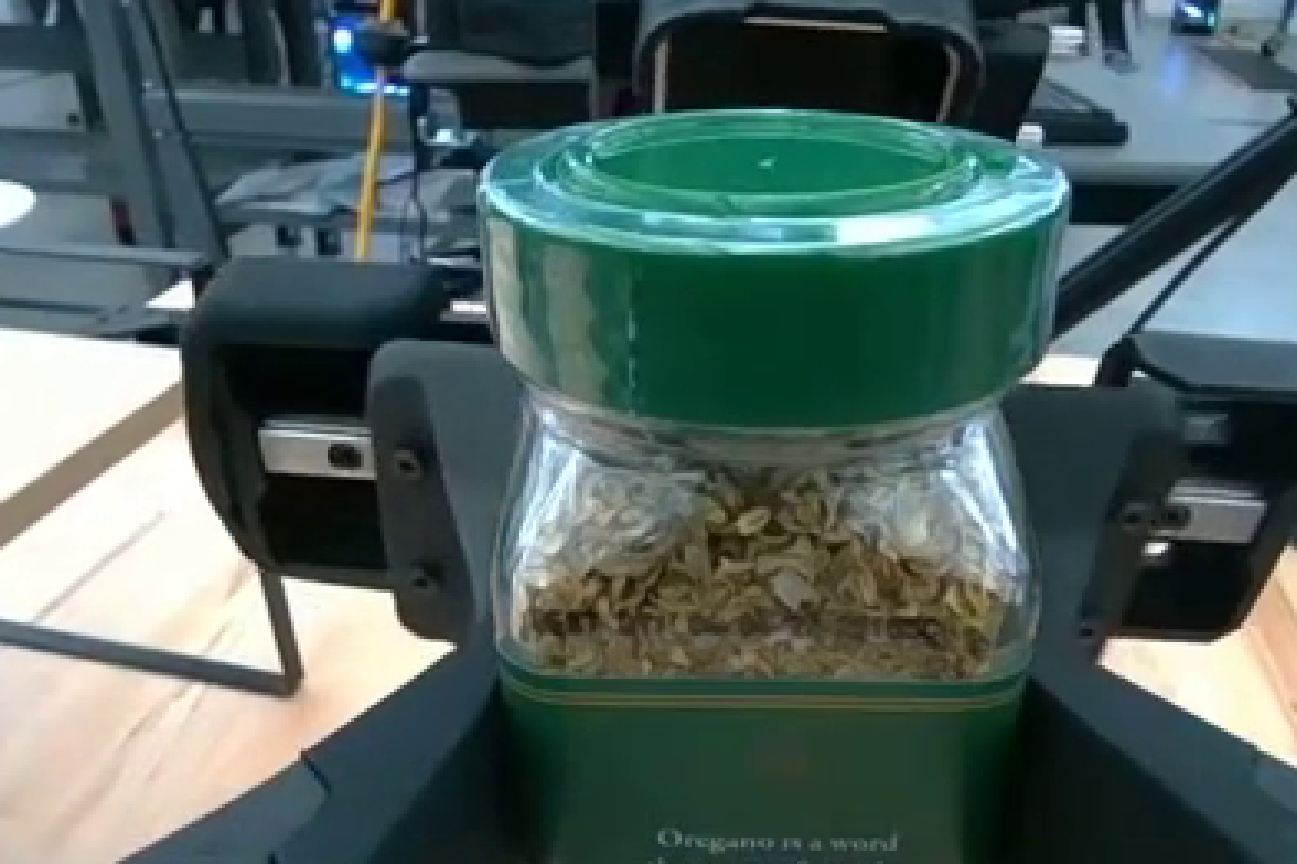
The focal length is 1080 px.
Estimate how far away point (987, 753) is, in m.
0.082
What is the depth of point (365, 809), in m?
0.066
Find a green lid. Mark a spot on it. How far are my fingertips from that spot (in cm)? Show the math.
Where the fingertips would meet: pixel (753, 677), depth ~ 11.0 cm
Green lid: pixel (765, 266), depth ~ 6.3 cm
Ahead = object depth - fingertip depth = 6.3 - 11.0 = -4.7 cm
Right of the fingertips ~ -0.3 cm
Down from the fingertips ~ -3.2 cm
Distance = sqrt(ahead**2 + right**2 + down**2) = sqrt((-4.7)**2 + (-0.3)**2 + (-3.2)**2) = 5.7 cm
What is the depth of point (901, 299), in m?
0.065
